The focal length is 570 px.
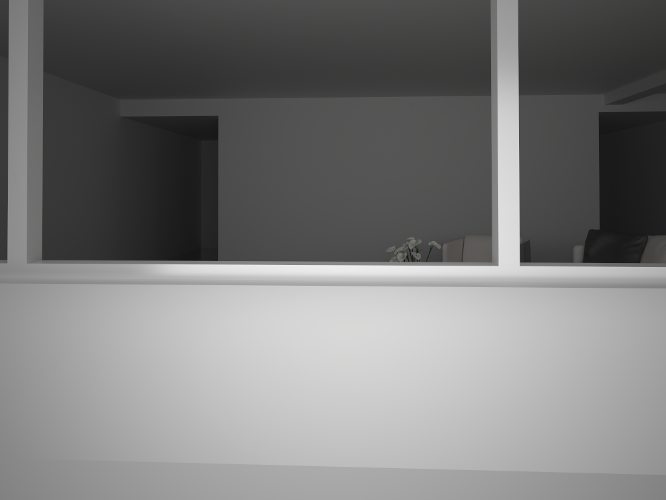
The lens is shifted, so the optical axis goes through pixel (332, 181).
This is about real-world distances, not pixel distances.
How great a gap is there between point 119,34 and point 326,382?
348 cm

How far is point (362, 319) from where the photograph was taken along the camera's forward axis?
2.54 m

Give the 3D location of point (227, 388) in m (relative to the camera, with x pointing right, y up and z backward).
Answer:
(-0.47, -0.93, -2.57)

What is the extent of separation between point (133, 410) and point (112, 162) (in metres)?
5.82

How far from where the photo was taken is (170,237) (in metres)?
10.2

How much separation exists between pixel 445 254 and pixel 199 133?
6.03 meters

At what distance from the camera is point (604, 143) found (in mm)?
10916

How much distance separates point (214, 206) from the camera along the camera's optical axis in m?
12.1

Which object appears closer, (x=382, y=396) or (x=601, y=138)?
(x=382, y=396)

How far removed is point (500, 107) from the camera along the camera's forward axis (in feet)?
7.22

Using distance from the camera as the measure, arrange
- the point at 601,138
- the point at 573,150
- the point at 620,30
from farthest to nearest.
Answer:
the point at 601,138 → the point at 573,150 → the point at 620,30

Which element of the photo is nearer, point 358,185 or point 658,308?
point 658,308

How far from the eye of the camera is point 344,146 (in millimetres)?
7929

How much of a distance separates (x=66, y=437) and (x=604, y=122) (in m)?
8.67

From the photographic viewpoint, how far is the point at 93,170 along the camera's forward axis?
731 centimetres

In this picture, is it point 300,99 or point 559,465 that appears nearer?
point 559,465

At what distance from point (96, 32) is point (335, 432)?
3669mm

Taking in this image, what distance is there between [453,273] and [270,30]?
119 inches

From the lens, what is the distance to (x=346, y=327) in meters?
2.54

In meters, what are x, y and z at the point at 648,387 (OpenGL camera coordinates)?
(1.36, -0.88, -2.46)

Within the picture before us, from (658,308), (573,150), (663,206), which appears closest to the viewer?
(658,308)

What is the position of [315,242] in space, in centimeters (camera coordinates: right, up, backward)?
(-25, -85, -793)

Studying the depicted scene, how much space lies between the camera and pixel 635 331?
2.47 metres
